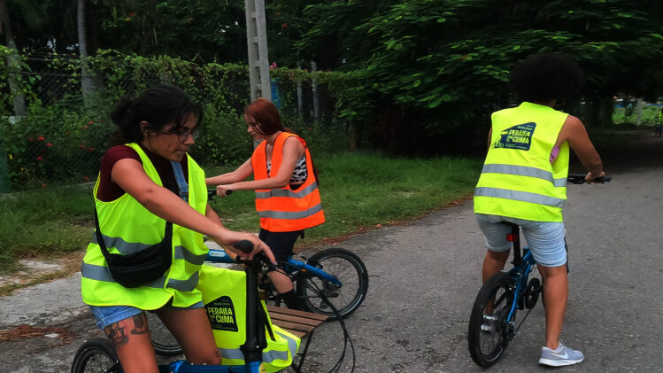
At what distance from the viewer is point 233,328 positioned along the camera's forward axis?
7.00ft

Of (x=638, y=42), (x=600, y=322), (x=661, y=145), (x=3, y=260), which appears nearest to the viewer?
(x=600, y=322)

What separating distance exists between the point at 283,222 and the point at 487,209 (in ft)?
4.36

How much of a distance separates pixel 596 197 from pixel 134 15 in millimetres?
17623

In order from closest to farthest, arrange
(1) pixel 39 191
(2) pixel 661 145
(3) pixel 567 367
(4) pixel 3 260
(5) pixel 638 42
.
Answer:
1. (3) pixel 567 367
2. (4) pixel 3 260
3. (1) pixel 39 191
4. (5) pixel 638 42
5. (2) pixel 661 145

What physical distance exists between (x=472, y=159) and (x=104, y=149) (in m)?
8.91

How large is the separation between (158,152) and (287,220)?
1746mm

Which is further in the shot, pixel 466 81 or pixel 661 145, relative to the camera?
pixel 661 145

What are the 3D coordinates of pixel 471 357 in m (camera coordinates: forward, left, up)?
(3.33, -0.86, -1.05)

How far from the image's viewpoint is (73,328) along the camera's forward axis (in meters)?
3.92

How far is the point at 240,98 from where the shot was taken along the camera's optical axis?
11587 mm

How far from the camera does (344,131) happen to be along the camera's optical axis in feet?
50.8

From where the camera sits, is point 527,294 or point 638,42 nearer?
point 527,294

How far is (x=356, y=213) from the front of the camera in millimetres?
7769

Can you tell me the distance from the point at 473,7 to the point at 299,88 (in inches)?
194

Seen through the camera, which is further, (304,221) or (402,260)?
(402,260)

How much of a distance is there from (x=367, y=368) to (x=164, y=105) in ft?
7.08

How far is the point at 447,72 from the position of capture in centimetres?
1206

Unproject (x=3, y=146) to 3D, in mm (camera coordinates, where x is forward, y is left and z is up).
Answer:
(7355, 4613, 560)

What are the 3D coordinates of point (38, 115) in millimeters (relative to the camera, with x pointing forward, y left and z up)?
(7894, 4394, 1062)

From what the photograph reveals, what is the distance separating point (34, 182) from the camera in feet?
25.4

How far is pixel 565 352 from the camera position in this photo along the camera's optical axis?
3.33 meters

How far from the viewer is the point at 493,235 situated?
347 centimetres
